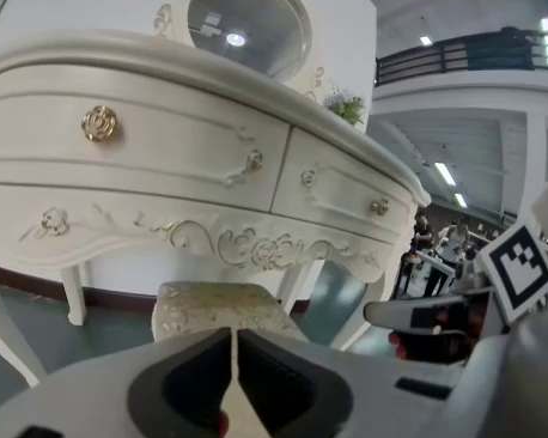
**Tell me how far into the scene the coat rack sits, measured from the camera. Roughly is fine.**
This image doesn't seem to have a coat rack in it.

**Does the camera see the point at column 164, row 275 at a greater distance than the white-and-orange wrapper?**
There isn't a white-and-orange wrapper in this view.

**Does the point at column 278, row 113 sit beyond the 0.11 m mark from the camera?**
Yes

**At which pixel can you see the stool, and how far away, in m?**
column 208, row 306, 0.27 m

